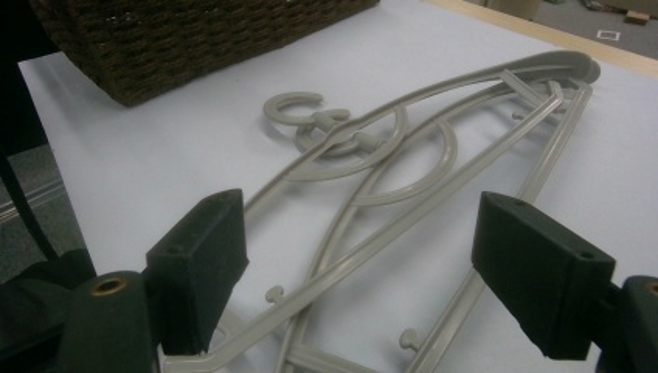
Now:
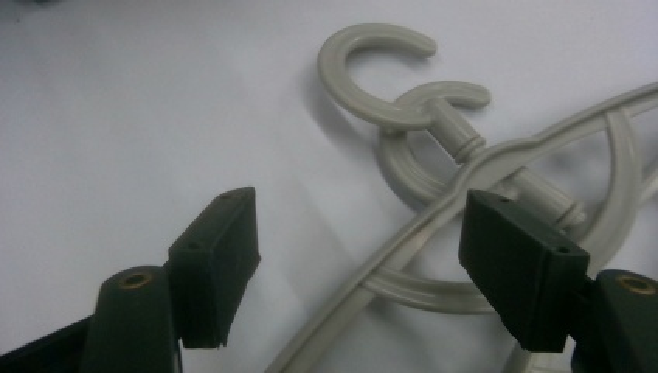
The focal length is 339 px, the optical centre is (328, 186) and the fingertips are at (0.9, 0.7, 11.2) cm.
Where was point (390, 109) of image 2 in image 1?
[296, 119]
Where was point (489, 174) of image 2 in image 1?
[340, 136]
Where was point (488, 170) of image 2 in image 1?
[339, 134]
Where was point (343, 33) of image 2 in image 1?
[276, 96]
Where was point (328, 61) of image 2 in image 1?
[268, 107]
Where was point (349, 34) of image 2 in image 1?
[279, 97]
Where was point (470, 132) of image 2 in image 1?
[333, 122]
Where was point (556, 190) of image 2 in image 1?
[372, 137]
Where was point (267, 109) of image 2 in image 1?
[242, 133]
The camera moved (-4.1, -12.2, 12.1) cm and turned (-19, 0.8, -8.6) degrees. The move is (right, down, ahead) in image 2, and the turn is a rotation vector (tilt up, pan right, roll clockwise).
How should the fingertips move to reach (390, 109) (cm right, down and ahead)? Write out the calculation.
In image 1: (296, 119)
Lens distortion: small
Without the rotation = (296, 119) rotated by (19, -0.8, 8.6) degrees = (308, -16)
Shift in y = -16 - 109 = -125 px
Pixels from centre = -16 - 186 = -202 px
Depth = (focal length * move down - pixels from centre * move ahead) / shift = (339 * (-12.2) - (-202) * 12.1) / (-125) = (-4135.8 - (-2444.2)) / (-125) = -1691.6 / (-125) = 13.5 cm
Right of the camera = (x - centre x) * depth / focal length = (390 - 328) * 13.5 / 339 = 2.5 cm
Down from the camera = (y - centre y) * depth / focal length = (109 - 186) * 13.5 / 339 = -3.1 cm
Offset = (right, down, depth) - fingertips = (2.5, -3.1, 13.5) - (0.9, 0.7, 11.2) = (1.6, -3.8, 2.3) cm
Would the fingertips close on that exact spot? no
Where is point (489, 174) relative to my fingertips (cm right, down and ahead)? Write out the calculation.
In image 1: (340, 136)
Lens distortion: small
Without the rotation = (340, 136) rotated by (19, -0.8, 8.6) degrees = (354, 13)
Shift in y = 13 - 174 = -161 px
Pixels from centre = 13 - 186 = -173 px
Depth = (focal length * move down - pixels from centre * move ahead) / shift = (339 * (-12.2) - (-173) * 12.1) / (-161) = (-4135.8 - (-2093.3)) / (-161) = -2042.5 / (-161) = 12.7 cm
Right of the camera = (x - centre x) * depth / focal length = (489 - 328) * 12.7 / 339 = 6.0 cm
Down from the camera = (y - centre y) * depth / focal length = (174 - 186) * 12.7 / 339 = -0.4 cm
Offset = (right, down, depth) - fingertips = (6.0, -0.4, 12.7) - (0.9, 0.7, 11.2) = (5.1, -1.1, 1.5) cm
Would the fingertips close on that exact spot? no
